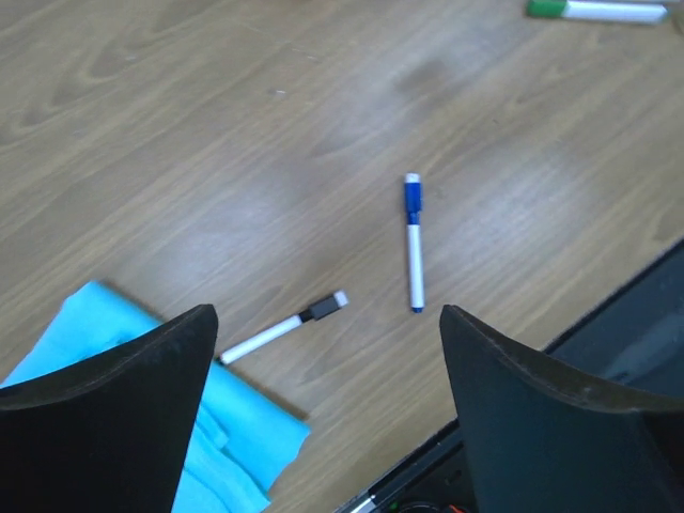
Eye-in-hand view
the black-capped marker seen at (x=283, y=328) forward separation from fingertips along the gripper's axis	88 millimetres
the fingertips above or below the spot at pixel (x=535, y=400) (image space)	Above
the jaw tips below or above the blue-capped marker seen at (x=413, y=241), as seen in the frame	Below
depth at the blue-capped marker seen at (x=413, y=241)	335 millimetres
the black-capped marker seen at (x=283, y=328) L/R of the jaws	Left
